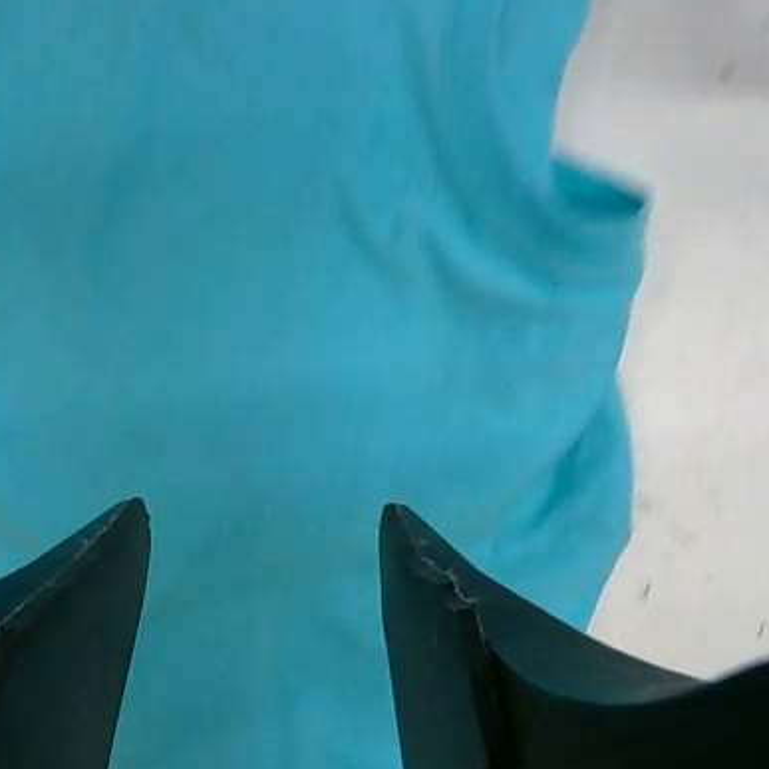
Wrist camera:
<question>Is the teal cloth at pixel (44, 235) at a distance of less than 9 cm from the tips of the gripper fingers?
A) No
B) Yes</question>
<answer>A) No</answer>
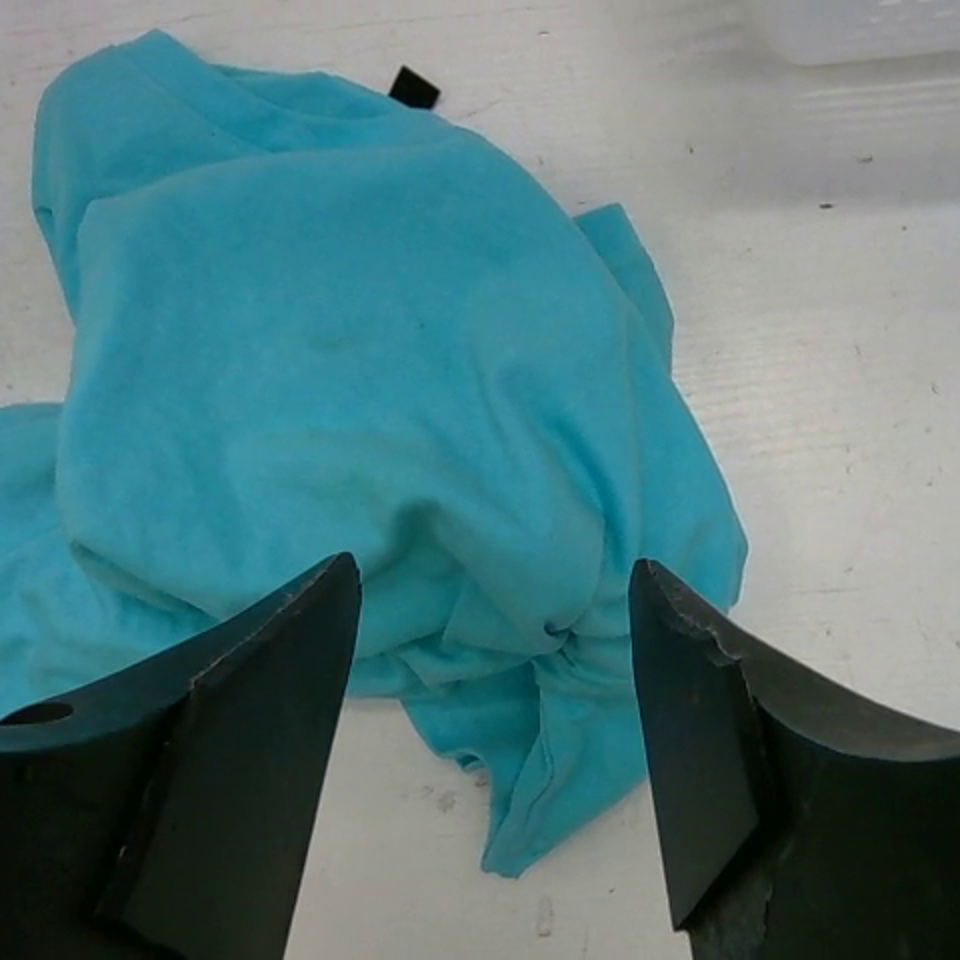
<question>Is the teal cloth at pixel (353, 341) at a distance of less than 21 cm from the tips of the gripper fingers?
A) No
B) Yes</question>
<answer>B) Yes</answer>
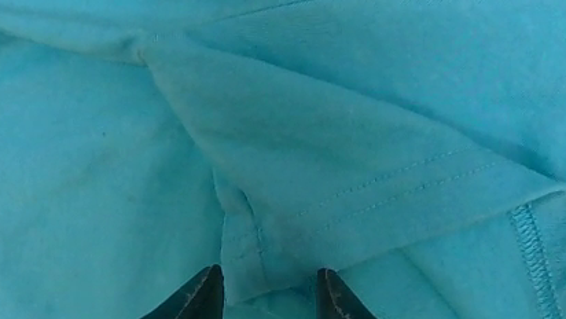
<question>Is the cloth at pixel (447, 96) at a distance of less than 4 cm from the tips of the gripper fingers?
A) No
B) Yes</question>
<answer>A) No</answer>
